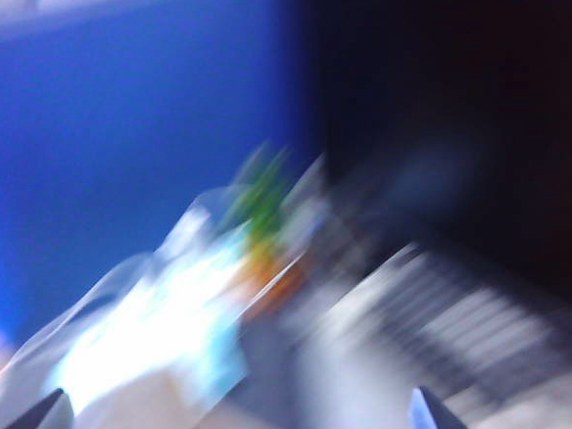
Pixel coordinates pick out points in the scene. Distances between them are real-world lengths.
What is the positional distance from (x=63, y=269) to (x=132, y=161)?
7.61 inches

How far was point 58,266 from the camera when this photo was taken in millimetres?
661

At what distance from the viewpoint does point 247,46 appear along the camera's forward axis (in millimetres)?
688

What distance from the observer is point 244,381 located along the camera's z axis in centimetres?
58.3

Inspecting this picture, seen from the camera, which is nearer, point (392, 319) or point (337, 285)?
point (392, 319)

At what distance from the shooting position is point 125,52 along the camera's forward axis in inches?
23.56

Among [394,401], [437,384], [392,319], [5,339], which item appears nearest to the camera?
[437,384]

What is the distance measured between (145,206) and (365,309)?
1.220 feet

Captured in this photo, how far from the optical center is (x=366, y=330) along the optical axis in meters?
0.60

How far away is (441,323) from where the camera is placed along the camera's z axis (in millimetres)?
576

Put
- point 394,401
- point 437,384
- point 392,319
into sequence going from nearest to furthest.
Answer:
1. point 437,384
2. point 394,401
3. point 392,319

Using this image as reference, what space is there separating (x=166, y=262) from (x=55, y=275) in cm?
16.8

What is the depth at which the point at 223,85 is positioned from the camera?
69.3 centimetres

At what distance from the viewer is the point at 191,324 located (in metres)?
0.63

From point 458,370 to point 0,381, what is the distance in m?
0.63

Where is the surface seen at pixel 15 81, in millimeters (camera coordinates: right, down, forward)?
(-328, -161, 543)

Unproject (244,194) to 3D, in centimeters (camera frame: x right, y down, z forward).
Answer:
(-5.8, -2.8, 61.7)

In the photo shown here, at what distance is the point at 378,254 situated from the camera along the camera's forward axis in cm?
69.9

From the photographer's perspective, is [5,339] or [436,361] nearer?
[436,361]

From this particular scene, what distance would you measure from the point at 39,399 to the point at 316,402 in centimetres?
37.6

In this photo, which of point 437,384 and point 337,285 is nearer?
point 437,384

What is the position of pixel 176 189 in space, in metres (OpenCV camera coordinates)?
(-0.176, -0.040, 0.718)

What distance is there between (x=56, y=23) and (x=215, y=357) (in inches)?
18.14
